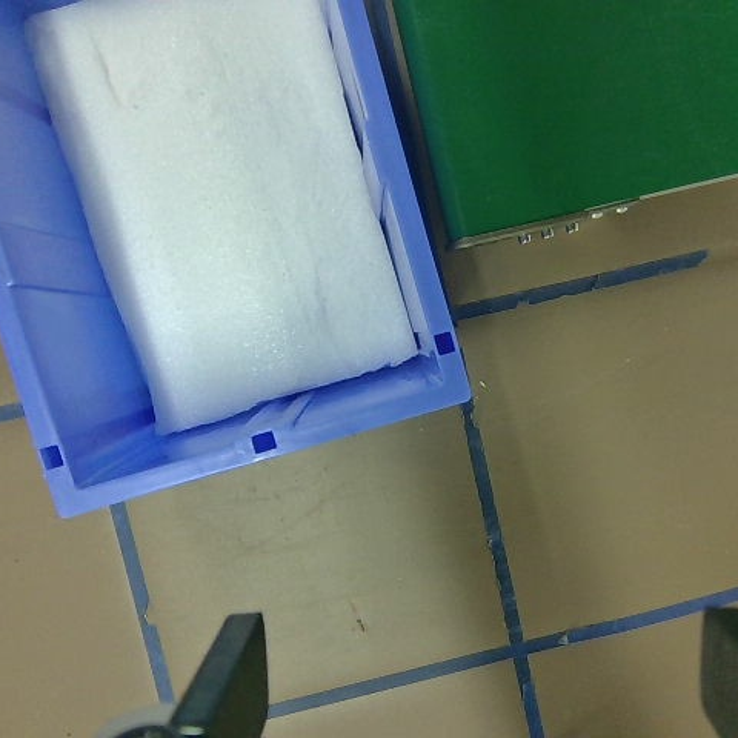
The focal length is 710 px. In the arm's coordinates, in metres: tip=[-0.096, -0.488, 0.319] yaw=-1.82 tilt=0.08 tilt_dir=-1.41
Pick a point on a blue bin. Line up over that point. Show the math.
Blue bin: pixel (68, 346)
Spot straight below the gripper: (406, 422)
Gap right in the image ≈ -0.177 m
Gap up in the image ≈ 0.057 m
Image right, in the arm's axes = (cos(yaw), sin(yaw)) = (cos(-1.82), sin(-1.82)) = (-0.247, -0.969)
Image up, in the arm's axes = (-sin(yaw), cos(yaw)) = (0.969, -0.247)
Move = gap right × image right + gap up × image up = -0.177 × (-0.247, -0.969) + 0.057 × (0.969, -0.247) = (0.099, 0.157) m
Goal = tip + move = (-0.096, -0.488) + (0.099, 0.157) = (0.003, -0.331) m
Length of the move = √(0.099² + 0.157²) = 0.186 m
Lined up to begin with (within 0.02 m)? 0.186 ≥ 0.02, so no
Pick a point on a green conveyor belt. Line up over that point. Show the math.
Green conveyor belt: pixel (563, 106)
Spot straight below the gripper: (406, 422)
Gap right in the image ≈ 0.086 m
Gap up in the image ≈ 0.187 m
Image right, in the arm's axes = (cos(yaw), sin(yaw)) = (cos(-1.82), sin(-1.82)) = (-0.247, -0.969)
Image up, in the arm's axes = (-sin(yaw), cos(yaw)) = (0.969, -0.247)
Move = gap right × image right + gap up × image up = 0.086 × (-0.247, -0.969) + 0.187 × (0.969, -0.247) = (0.160, -0.130) m
Goal = tip + move = (-0.096, -0.488) + (0.160, -0.130) = (0.064, -0.618) m
Length of the move = √(0.160² + (-0.130)²) = 0.206 m
Lined up to begin with (within 0.02 m)? 0.206 ≥ 0.02, so no
